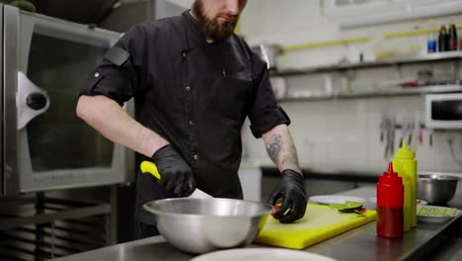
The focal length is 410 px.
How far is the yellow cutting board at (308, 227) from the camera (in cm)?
106.7
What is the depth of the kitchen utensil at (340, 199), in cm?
164.4
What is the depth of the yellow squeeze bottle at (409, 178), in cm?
117.8
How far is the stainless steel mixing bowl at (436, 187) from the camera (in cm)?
161.4
